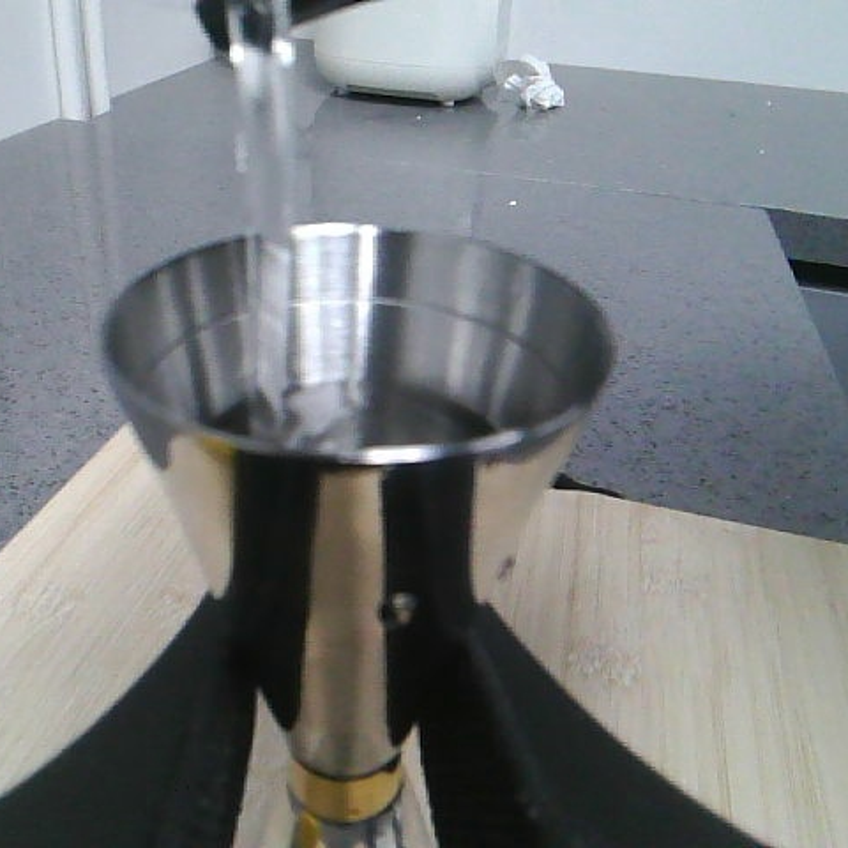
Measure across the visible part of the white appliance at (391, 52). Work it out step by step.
Real size ≈ 20.9 cm
Opposite edges: (315, 52), (502, 52)
Size in the image = 502 - 315 = 187 px
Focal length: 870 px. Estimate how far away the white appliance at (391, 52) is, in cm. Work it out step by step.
Depth = focal length * real size / size in the image = 870 * 20.9 / 187 = 97.2 cm
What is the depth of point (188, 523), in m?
0.08
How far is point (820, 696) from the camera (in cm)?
24.6
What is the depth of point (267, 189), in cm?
12.0
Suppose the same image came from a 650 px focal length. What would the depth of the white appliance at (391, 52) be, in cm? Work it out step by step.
Depth = focal length * real size / size in the image = 650 * 20.9 / 187 = 72.6 cm
